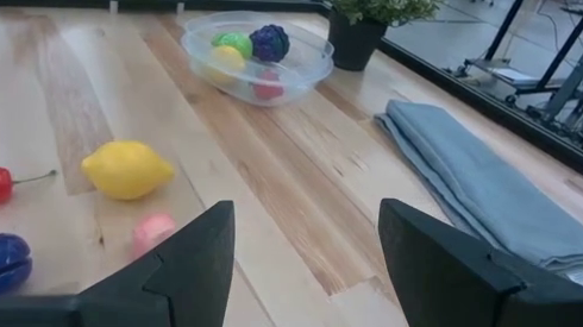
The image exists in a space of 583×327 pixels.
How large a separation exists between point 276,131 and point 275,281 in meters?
0.18

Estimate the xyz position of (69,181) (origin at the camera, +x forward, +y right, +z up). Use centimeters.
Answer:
(28.3, -16.7, -1.3)

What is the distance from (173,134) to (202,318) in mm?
300

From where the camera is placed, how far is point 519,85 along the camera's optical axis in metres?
3.12

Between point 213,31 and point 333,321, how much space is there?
391 millimetres

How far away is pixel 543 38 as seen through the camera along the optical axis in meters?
3.43

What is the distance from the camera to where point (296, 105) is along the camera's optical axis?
45.9cm

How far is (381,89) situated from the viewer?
55.3cm

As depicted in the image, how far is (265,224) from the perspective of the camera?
0.972 feet

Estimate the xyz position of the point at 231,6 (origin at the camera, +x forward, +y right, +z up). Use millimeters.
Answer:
(691, -110, 287)

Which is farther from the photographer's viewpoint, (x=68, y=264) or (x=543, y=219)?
(x=543, y=219)

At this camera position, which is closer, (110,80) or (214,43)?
(110,80)

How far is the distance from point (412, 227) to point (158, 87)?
0.39 meters

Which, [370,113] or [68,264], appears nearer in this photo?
[68,264]

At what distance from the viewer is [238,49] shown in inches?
17.84

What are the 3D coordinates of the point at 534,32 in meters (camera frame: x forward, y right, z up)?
(3.475, 2.156, 1.164)

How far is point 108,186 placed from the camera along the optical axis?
26.0cm

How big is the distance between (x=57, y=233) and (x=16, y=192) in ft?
0.17

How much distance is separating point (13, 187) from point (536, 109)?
3473 millimetres

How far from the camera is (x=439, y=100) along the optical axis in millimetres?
572

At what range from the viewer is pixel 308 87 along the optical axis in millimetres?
461

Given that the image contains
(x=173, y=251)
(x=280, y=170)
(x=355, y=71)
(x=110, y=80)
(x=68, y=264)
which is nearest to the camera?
(x=173, y=251)

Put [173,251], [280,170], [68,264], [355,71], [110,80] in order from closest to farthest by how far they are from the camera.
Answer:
[173,251] < [68,264] < [280,170] < [110,80] < [355,71]
